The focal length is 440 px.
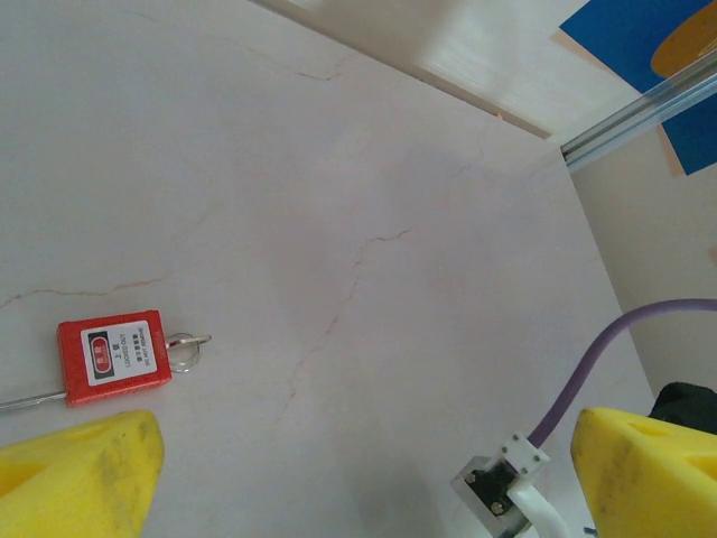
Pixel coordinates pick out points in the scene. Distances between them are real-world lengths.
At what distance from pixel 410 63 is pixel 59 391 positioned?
497 millimetres

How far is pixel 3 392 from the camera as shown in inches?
7.82

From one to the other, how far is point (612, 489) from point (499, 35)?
559 millimetres

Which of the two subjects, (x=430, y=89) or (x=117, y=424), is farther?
(x=430, y=89)

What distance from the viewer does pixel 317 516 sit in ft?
0.863

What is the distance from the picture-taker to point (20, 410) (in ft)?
0.656

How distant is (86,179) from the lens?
10.07 inches

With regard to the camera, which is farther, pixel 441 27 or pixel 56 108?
pixel 441 27

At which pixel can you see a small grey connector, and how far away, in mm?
(497, 488), 232 mm

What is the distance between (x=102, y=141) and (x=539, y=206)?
0.526m

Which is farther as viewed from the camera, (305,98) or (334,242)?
(305,98)

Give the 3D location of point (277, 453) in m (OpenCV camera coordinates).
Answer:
(-0.049, 0.111, 0.263)

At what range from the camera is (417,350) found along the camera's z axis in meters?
0.363

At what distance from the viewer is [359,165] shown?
0.407m

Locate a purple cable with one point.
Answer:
(590, 356)

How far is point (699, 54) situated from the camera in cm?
62.0

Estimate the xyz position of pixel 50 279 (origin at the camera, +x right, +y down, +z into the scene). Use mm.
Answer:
(-160, 6, 226)

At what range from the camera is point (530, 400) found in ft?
1.409

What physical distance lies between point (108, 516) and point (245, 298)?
0.216 m
